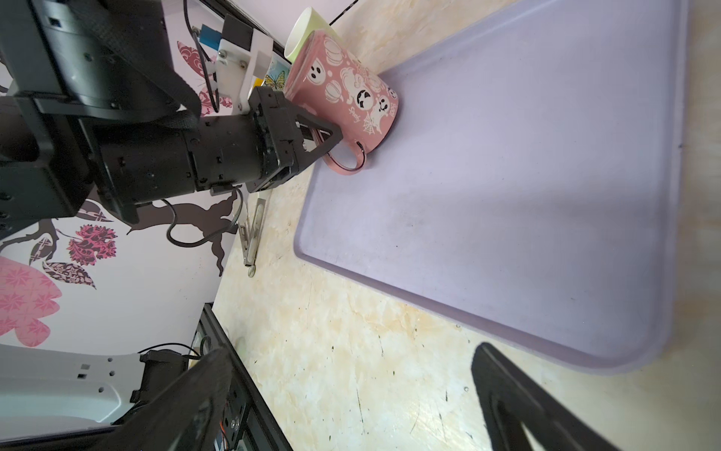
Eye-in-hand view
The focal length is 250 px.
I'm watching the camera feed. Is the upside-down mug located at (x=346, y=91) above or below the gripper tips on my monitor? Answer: Above
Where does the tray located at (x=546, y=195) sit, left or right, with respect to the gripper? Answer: right
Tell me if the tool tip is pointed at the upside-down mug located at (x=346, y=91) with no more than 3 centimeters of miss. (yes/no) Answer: No
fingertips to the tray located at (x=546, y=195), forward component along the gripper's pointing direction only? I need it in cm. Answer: 10.7
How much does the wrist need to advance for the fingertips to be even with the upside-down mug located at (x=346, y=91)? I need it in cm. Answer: 24.5
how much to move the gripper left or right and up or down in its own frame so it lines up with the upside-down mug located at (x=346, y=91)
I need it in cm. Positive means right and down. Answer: (-0.8, -7.9)
